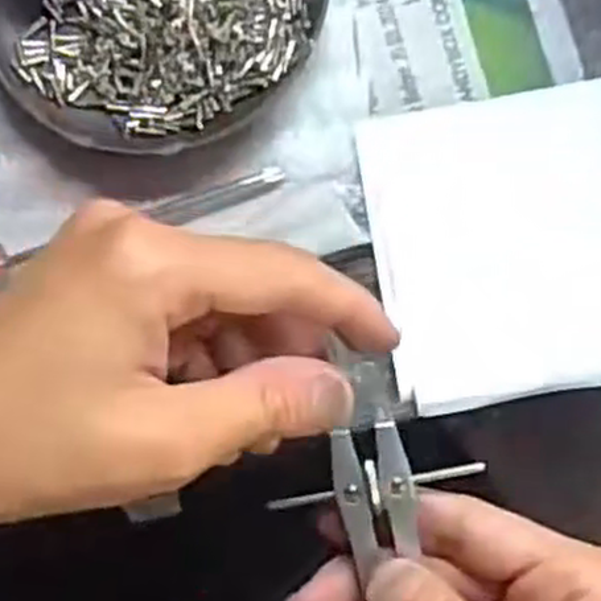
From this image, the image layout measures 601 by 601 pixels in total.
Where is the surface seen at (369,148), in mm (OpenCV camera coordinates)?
(23, -51, 320)

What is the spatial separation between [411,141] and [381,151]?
0.011m

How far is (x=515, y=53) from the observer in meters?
0.324

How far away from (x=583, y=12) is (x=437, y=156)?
69 mm

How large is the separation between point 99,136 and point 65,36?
0.133ft

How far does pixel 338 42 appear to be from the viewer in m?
0.325

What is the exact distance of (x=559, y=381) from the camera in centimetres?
31.9

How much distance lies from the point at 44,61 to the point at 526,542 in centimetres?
21.5

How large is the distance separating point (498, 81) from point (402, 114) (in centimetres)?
3.4

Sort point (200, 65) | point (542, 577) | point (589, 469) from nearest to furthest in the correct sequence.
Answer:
1. point (542, 577)
2. point (200, 65)
3. point (589, 469)

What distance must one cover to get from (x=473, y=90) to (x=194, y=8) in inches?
3.85

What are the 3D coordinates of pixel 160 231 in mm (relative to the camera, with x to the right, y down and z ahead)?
(-34, -16, 225)

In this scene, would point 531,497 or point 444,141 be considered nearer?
point 444,141

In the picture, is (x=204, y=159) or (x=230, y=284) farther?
(x=204, y=159)

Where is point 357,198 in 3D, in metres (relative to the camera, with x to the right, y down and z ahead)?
(0.019, -0.034, 0.322)

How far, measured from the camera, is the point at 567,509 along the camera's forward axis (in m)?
0.898

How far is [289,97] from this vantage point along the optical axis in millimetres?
323

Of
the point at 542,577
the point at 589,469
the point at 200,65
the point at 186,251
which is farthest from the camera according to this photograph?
the point at 589,469

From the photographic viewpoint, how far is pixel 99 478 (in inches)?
8.46

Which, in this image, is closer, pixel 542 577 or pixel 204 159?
pixel 542 577

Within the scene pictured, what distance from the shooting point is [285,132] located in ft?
1.059

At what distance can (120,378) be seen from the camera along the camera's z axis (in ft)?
0.718

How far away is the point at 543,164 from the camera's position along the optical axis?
12.74 inches
